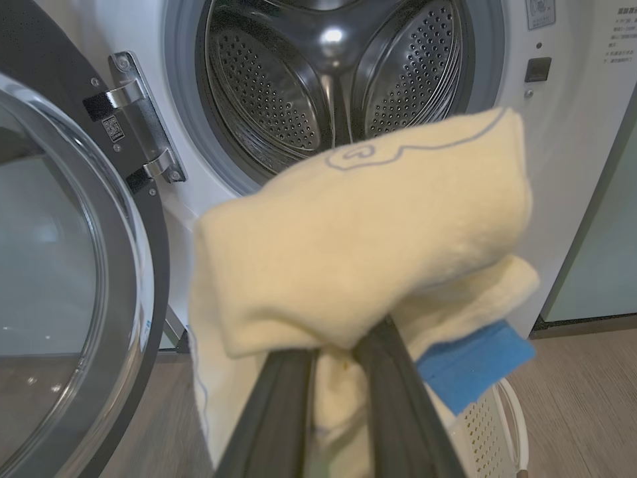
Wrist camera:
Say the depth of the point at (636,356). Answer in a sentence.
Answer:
From the lens, the point at (636,356) is about 21.0 inches away.
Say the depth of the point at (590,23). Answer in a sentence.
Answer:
From the lens, the point at (590,23) is about 10.0 inches away.
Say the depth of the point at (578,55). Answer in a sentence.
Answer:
From the lens, the point at (578,55) is about 10.8 inches away.
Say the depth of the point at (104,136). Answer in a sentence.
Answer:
From the lens, the point at (104,136) is about 12.1 inches away.
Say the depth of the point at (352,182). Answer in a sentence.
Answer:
From the lens, the point at (352,182) is about 3.4 inches away.
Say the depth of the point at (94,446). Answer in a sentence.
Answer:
From the lens, the point at (94,446) is about 8.7 inches away.
